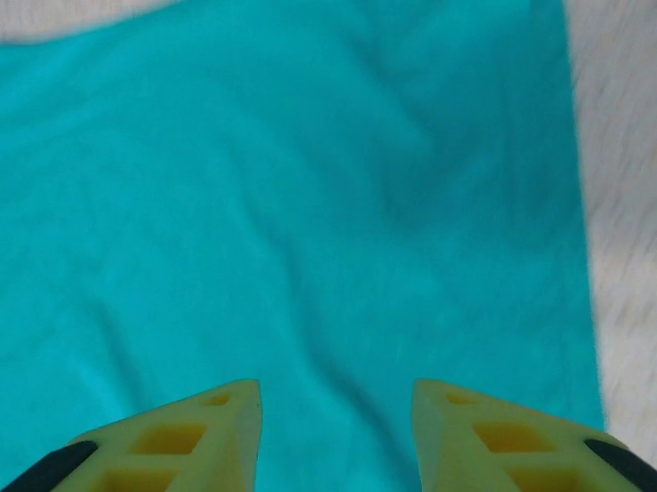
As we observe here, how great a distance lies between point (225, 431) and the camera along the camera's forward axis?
6.8 cm

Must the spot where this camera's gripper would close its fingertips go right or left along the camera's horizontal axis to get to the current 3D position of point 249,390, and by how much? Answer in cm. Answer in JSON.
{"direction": "left", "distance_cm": 1.8}

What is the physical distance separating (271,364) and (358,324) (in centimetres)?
4.9

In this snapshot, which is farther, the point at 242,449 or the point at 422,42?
the point at 422,42

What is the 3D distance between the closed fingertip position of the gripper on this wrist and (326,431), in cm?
11.1

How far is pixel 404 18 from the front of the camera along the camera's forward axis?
0.678 ft

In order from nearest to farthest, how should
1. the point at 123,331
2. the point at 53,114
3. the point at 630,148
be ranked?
1. the point at 630,148
2. the point at 123,331
3. the point at 53,114

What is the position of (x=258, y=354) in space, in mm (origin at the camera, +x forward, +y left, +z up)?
(206, 37, -53)

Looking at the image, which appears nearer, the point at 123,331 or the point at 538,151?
the point at 538,151

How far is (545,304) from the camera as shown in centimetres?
17.6

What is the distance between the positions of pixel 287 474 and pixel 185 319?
0.096 meters

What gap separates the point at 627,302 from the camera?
168 millimetres

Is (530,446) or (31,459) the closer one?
(530,446)

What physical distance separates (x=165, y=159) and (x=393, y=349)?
16.9 cm

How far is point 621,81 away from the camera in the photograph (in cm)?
17.9

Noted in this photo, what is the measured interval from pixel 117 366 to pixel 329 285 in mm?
133

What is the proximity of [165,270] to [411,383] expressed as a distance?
146mm

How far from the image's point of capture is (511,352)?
176mm

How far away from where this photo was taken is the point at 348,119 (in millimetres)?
209

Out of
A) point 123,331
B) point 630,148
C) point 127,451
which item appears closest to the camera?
point 127,451

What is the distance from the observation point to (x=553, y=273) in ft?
0.579

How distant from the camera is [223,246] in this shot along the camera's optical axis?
8.64 inches

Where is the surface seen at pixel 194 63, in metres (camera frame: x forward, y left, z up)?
(0.240, 0.082, 0.113)

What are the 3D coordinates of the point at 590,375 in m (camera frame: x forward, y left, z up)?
(0.168, -0.110, -0.053)

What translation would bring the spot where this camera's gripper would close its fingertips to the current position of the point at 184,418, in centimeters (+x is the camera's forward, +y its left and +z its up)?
(-2.1, 2.8, 0.4)

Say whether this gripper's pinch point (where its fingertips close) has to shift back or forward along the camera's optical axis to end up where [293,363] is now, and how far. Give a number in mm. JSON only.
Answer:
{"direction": "forward", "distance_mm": 107}

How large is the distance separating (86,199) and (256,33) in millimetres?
146
